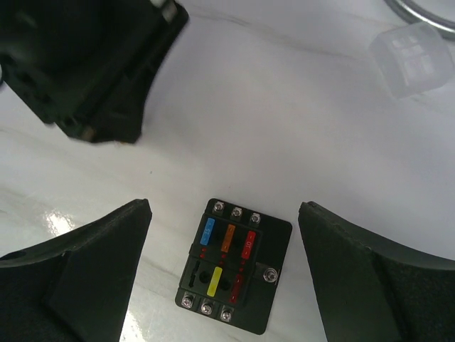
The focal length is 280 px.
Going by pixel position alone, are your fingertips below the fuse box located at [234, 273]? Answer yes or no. no
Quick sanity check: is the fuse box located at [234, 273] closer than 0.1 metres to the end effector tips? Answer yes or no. yes
